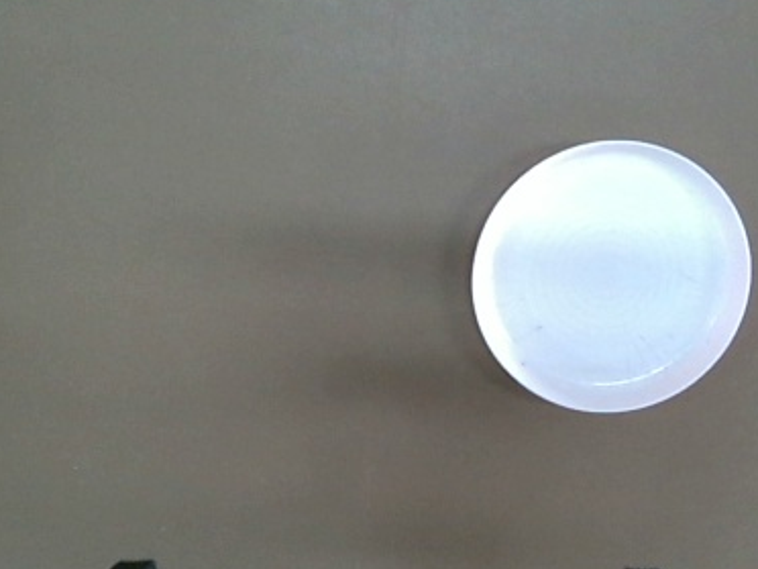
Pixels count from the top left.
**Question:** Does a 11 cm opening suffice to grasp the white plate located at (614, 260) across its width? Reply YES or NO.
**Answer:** NO

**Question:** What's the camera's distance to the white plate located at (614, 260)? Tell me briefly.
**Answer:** The white plate located at (614, 260) sits about 53.3 cm away.

